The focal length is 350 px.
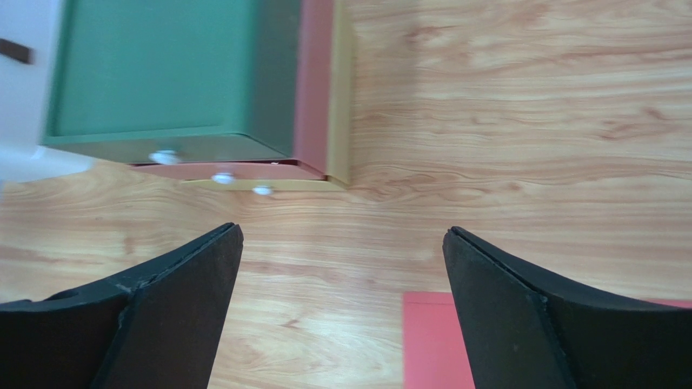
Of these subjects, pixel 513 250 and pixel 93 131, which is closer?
pixel 93 131

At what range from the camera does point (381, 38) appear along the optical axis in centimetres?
42.9

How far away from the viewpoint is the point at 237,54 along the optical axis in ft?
0.76

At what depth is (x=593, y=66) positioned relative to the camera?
351 millimetres

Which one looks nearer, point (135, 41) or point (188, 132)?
point (188, 132)

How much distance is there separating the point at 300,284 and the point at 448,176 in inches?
8.35

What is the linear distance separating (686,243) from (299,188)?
1.236 ft

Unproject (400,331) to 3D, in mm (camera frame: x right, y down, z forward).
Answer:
(64, 148, 372)

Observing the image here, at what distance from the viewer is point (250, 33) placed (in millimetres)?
231

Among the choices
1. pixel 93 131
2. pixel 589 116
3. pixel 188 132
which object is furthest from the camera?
pixel 589 116

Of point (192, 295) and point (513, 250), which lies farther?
point (513, 250)

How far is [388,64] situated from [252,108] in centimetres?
24.9

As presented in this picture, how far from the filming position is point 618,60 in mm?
345

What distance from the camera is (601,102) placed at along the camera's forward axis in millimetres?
344

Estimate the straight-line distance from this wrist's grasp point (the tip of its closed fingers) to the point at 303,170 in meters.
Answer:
0.17

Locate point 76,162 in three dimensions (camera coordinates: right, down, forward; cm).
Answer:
(-41.2, -4.8, 53.7)

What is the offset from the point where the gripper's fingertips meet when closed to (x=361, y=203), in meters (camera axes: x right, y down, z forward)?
(0.024, -0.005, 0.257)

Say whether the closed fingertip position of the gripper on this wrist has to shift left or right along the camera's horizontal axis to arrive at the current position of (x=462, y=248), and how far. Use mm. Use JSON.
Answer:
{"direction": "right", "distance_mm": 43}

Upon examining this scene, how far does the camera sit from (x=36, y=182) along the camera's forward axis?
1.949 ft

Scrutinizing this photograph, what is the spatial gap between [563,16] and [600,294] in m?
0.40

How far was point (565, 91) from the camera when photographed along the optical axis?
0.36 metres

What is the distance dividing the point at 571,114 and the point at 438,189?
5.96 inches

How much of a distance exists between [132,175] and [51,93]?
0.907 ft

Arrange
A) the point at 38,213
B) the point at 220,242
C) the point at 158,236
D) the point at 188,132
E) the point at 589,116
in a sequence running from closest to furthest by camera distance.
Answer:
the point at 220,242
the point at 188,132
the point at 589,116
the point at 158,236
the point at 38,213

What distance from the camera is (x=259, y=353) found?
1.379 feet

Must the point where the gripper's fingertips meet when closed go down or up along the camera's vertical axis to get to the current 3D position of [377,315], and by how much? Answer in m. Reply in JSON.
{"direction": "down", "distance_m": 0.118}

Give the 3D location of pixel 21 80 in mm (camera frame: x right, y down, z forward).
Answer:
(-440, -156, 475)
